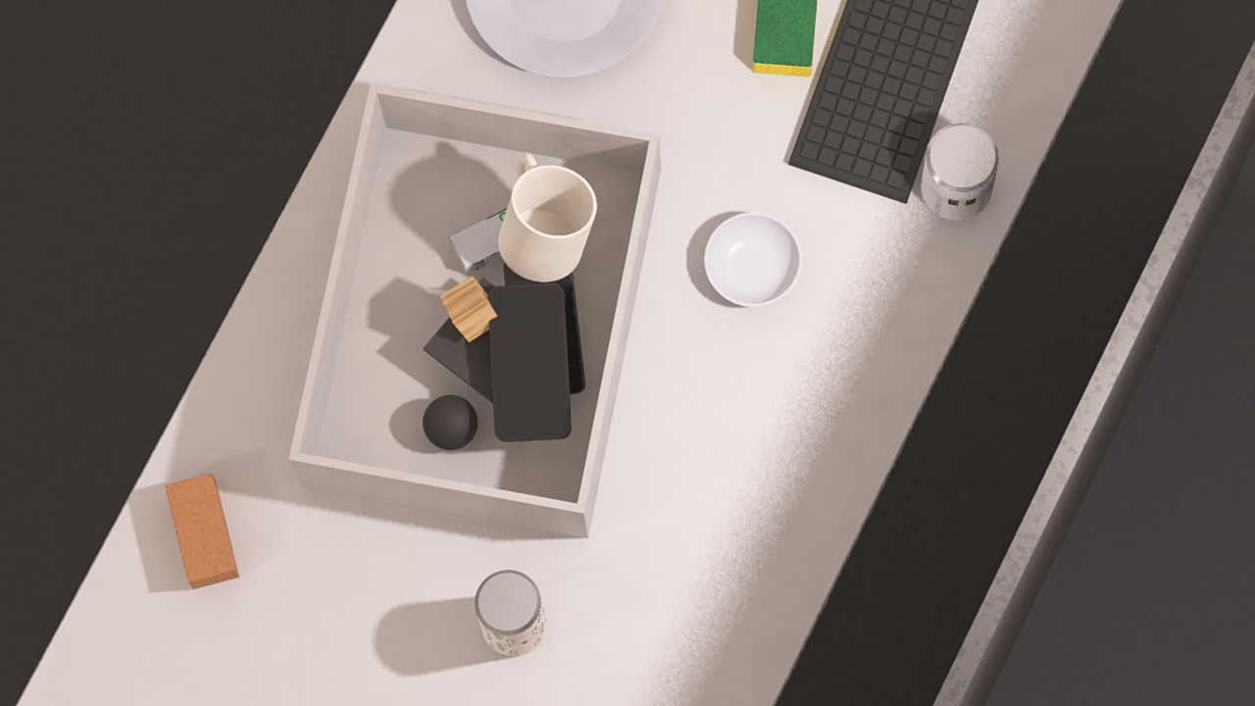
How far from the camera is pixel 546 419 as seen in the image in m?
3.98

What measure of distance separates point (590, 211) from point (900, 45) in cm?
39.5

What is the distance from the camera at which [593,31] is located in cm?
416.8

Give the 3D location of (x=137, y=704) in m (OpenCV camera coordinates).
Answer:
(-0.496, 0.356, 4.004)

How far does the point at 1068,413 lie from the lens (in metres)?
4.91

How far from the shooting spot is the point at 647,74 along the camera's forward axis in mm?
4159

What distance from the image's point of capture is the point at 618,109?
13.616 feet

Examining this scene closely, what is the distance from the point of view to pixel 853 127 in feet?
13.52

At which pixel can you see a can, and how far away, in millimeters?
[959,172], 4009 millimeters

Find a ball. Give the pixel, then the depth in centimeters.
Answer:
(450, 422), 400.9 centimeters

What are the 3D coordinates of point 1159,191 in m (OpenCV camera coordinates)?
(0.670, -0.203, 4.983)

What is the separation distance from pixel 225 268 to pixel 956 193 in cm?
128.7

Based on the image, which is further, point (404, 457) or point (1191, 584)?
point (1191, 584)

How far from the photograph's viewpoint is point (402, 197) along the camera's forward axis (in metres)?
4.13

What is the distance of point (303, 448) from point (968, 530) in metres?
1.18

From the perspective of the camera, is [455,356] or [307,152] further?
[307,152]

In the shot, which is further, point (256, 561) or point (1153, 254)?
point (256, 561)

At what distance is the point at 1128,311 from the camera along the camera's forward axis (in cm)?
351.1

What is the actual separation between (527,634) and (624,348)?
33.0 centimetres
